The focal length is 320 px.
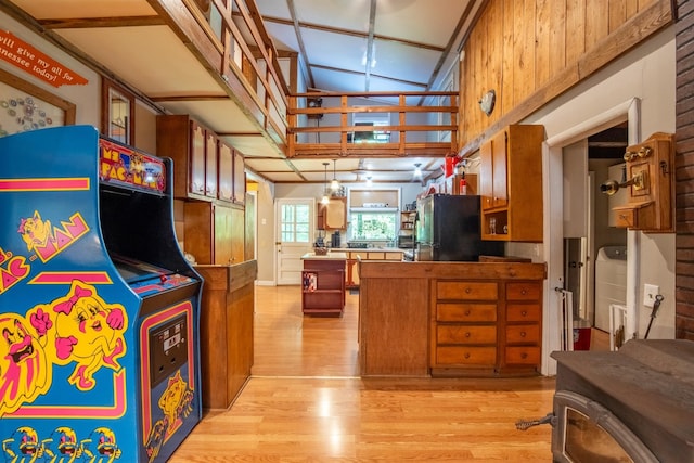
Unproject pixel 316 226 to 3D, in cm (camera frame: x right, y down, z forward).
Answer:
(-72, -13, 746)

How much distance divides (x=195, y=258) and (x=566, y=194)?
3420mm

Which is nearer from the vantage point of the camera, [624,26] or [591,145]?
[624,26]

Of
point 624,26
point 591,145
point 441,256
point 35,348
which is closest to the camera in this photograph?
point 35,348

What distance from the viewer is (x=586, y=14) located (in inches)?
82.7

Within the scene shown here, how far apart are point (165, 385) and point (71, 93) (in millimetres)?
1830

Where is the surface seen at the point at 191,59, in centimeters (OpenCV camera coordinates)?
(-102, -113, 210)

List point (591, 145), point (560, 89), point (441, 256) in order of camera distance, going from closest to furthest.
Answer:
point (560, 89)
point (441, 256)
point (591, 145)

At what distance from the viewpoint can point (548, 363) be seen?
2.79 metres

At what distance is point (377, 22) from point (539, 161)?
3.04 meters

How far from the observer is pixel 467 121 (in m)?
4.25

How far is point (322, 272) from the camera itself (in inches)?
193

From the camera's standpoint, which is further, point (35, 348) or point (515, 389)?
point (515, 389)

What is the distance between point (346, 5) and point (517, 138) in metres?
2.94

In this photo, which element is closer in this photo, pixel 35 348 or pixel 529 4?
pixel 35 348

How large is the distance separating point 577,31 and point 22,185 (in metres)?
3.35

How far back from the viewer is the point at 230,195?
3.74 meters

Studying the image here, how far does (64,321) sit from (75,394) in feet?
1.14

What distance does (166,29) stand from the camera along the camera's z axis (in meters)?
1.79

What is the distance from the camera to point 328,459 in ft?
5.88

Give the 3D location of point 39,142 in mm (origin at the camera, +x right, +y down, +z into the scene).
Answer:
(-1413, -409, 1476)

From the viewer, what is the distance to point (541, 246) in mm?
2764

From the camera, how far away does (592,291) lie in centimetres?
432
